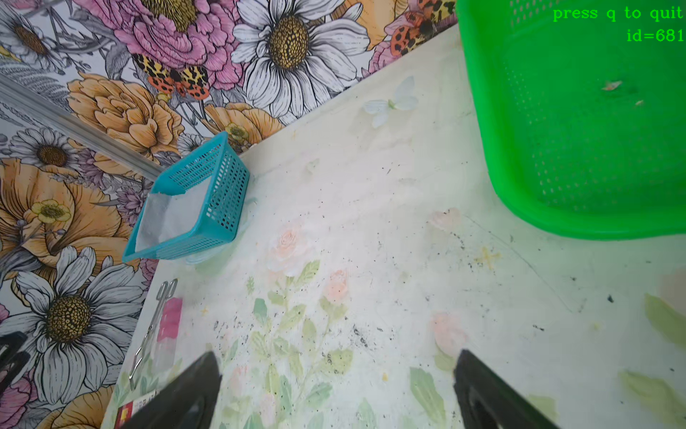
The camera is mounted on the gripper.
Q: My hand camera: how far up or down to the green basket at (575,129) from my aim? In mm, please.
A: Up: 58 millimetres.
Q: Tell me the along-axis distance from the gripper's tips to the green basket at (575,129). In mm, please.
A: 220 millimetres.
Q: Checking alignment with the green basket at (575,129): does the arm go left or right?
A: Right.
